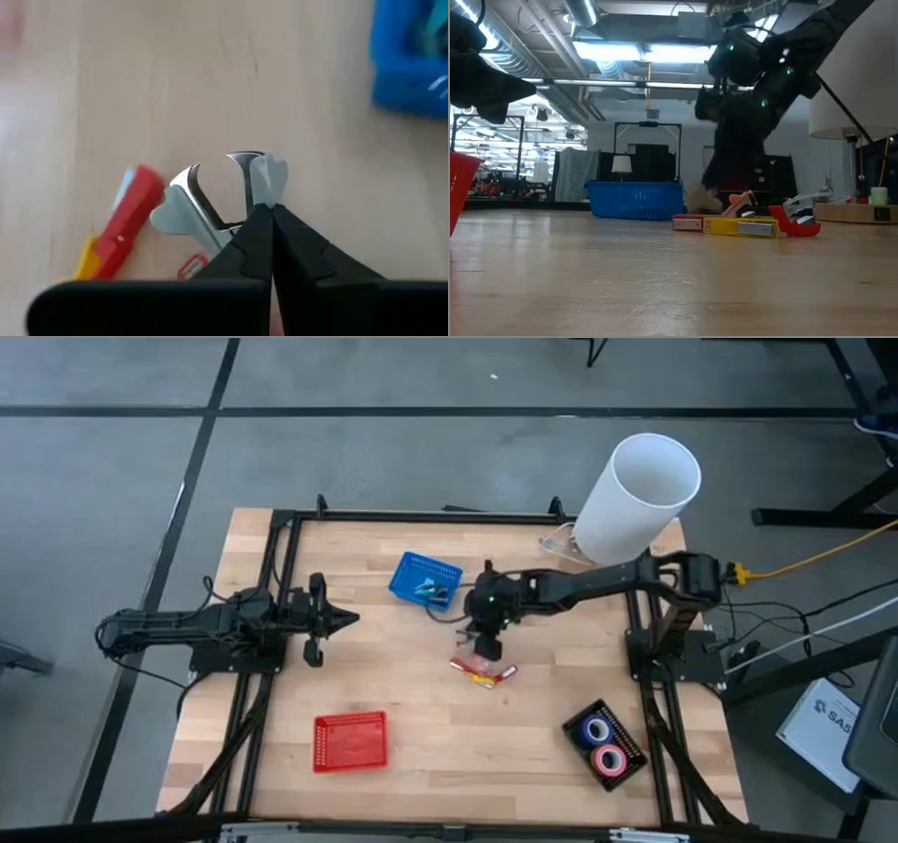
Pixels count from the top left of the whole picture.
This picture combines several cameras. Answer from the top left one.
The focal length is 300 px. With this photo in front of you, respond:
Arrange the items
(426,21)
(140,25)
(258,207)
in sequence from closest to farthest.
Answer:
(258,207)
(426,21)
(140,25)

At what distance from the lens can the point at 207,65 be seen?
18.4cm

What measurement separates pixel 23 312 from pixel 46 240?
0.122 feet

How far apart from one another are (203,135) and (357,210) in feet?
0.29

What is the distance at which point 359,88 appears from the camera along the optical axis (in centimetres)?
16.0

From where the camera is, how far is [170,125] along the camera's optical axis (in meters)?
0.18

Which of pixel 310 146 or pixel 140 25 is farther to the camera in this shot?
pixel 140 25

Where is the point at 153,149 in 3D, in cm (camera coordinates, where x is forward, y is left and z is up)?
(17.5, 4.0, 1.0)

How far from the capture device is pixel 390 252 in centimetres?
13.5

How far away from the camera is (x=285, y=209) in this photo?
0.10 metres

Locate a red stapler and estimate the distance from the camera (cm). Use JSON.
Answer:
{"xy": [128, 219], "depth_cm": 15.3}

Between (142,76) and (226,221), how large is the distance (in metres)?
0.11

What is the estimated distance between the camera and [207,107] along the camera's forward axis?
17.6 centimetres

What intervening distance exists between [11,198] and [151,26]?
0.14m

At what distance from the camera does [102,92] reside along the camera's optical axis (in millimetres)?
194

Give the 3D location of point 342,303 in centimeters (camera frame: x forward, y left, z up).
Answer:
(4.7, -1.9, -2.1)

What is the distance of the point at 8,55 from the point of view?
21.9 cm

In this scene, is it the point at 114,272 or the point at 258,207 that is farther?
the point at 114,272

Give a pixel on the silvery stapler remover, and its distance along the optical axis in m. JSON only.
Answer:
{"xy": [200, 196], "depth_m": 0.144}
